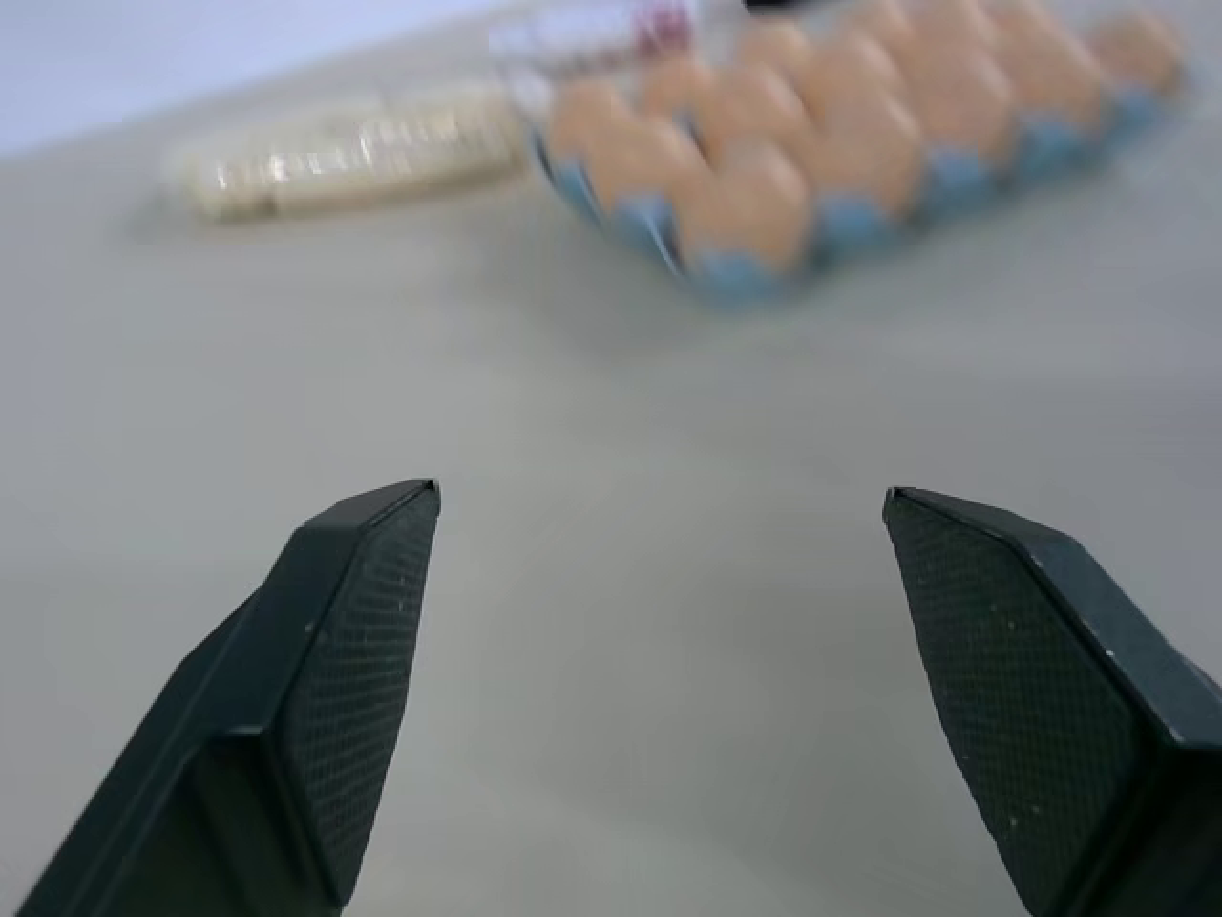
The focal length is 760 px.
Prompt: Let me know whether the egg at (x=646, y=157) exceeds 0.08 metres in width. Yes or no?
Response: no

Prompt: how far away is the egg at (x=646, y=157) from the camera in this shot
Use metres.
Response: 0.246

